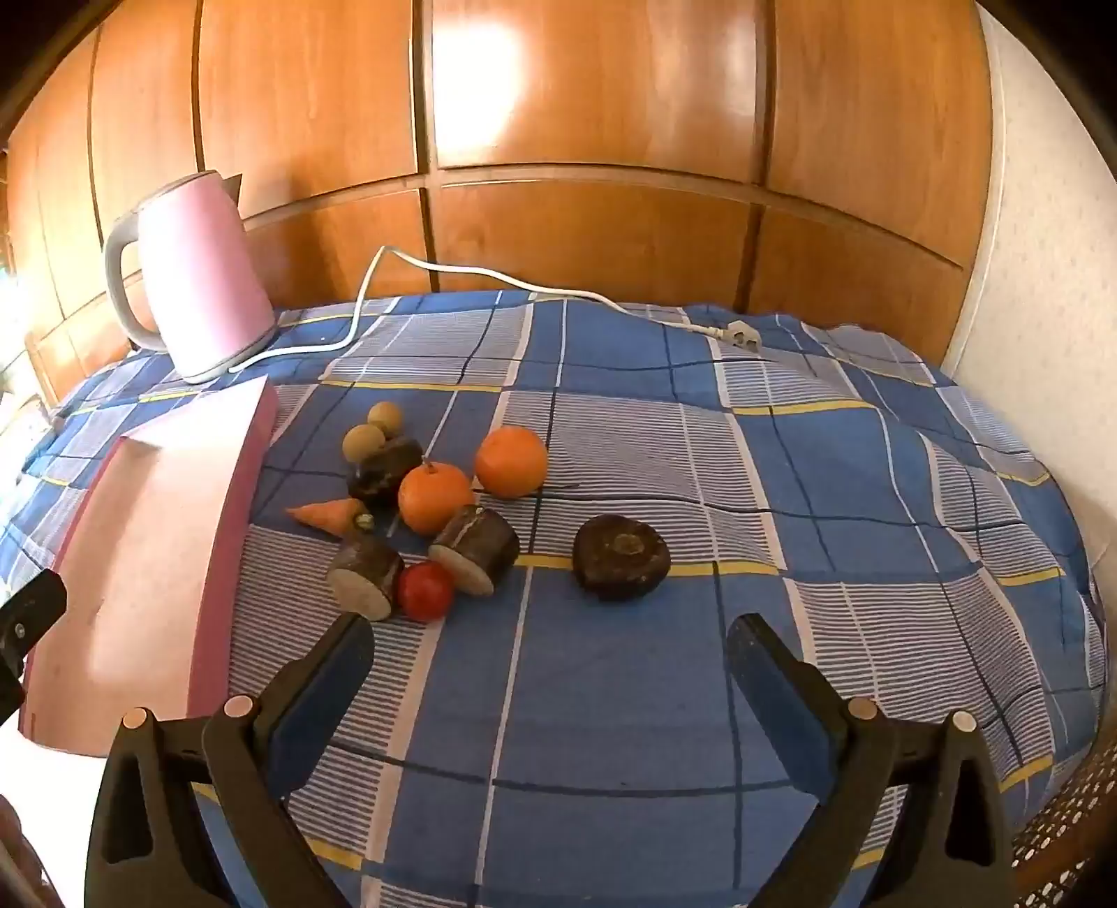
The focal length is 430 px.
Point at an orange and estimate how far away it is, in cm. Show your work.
Pixel: (509, 464)
Endpoints: (511, 425), (511, 498)
Span in the image = 498 - 425 = 73 px
Actual span: about 4.0 cm
Distance from the camera = focal length * actual span / span in the image = 430 * 4.0 / 73 = 23.6 cm
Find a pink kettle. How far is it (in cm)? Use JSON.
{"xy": [211, 310], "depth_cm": 33.0}
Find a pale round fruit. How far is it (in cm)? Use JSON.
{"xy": [362, 439], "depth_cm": 25.3}
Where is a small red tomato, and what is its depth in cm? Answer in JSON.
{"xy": [424, 591], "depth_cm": 17.3}
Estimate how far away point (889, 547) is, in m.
0.210
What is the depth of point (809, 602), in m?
0.186
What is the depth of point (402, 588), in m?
0.173
